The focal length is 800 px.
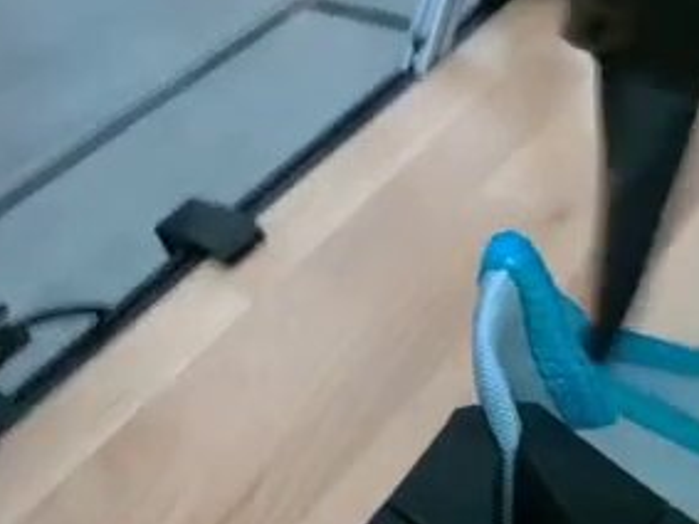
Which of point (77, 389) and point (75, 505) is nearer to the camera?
point (75, 505)

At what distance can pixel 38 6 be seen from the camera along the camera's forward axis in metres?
3.072

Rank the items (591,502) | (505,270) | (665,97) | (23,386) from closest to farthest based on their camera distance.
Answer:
(591,502), (505,270), (665,97), (23,386)

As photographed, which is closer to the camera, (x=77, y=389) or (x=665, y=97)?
(x=665, y=97)

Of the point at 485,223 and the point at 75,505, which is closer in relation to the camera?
the point at 75,505

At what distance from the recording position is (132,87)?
8.021ft

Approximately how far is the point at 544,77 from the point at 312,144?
0.132 metres

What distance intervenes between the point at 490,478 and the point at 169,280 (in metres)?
0.324

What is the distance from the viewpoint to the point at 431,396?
11.75 inches

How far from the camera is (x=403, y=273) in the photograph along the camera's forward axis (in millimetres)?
350

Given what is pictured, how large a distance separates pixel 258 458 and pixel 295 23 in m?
2.341

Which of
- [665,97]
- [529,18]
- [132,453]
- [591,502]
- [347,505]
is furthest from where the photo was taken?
[529,18]

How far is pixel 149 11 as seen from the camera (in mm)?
2818

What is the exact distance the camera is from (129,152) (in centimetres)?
217.6

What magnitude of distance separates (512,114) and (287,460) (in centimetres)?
22.2

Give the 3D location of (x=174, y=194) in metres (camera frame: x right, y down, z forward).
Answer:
(-0.417, -0.161, 1.979)

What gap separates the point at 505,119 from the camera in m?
0.416

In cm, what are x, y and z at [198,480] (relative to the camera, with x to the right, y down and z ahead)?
(-5.5, 8.1, 29.7)

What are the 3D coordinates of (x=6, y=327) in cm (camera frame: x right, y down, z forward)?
(-14.0, 2.7, 33.9)

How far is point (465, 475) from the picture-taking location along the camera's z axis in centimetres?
8.0

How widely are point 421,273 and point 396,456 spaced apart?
9.2cm

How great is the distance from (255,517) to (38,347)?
14.1cm

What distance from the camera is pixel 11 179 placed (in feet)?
7.253
